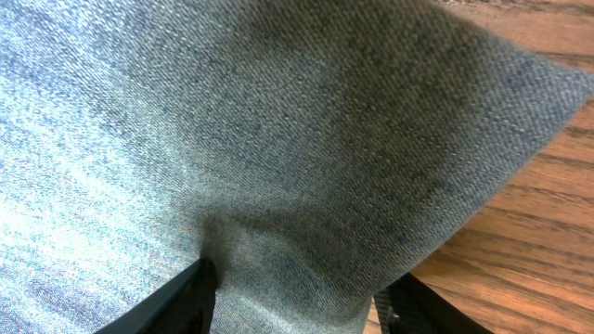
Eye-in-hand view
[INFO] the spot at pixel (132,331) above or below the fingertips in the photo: below
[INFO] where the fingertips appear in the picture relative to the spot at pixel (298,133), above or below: below
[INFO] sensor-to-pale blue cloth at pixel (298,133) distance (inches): 3
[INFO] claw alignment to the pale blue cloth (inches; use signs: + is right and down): +0, -2
